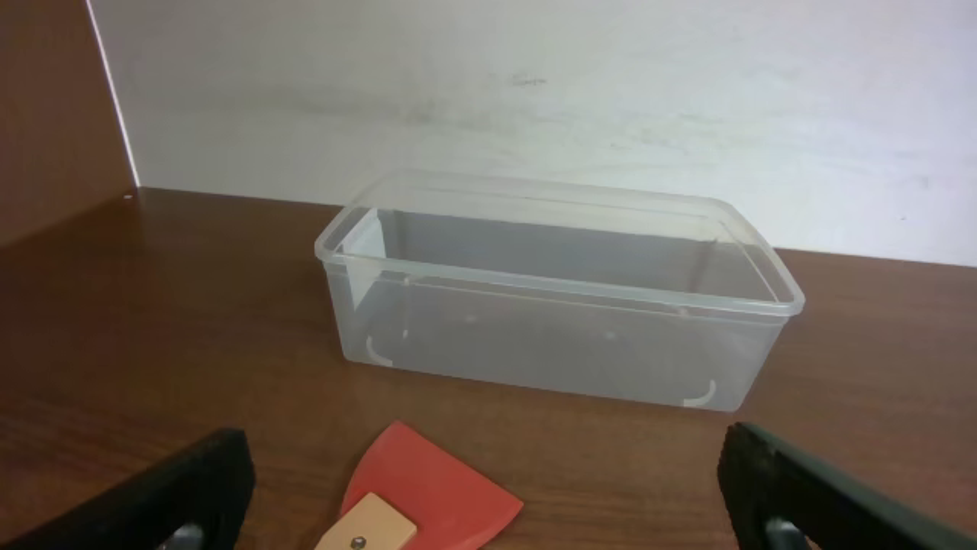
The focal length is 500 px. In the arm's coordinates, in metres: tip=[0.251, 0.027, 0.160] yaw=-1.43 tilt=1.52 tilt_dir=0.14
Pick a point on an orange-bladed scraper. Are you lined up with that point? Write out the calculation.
Orange-bladed scraper: at (422, 504)
Spot straight below the gripper: below the picture
Offset right in the picture ≈ -0.025 m
Offset up in the picture ≈ 0.107 m
Picture right, in the arm's axes = (cos(yaw), sin(yaw)) = (cos(-1.43), sin(-1.43)) = (0.140, -0.990)
Picture up, in the arm's axes = (-sin(yaw), cos(yaw)) = (0.990, 0.140)
Move = offset right × picture right + offset up × picture up = -0.025 × (0.140, -0.990) + 0.107 × (0.990, 0.140) = (0.102, 0.040) m
Target = tip + move = (0.251, 0.027) + (0.102, 0.040) = (0.353, 0.067) m
Length of the move = √(0.102² + 0.040²) = 0.110 m
Lined up (within 0.02 m)? 0.110 ≥ 0.02, so no
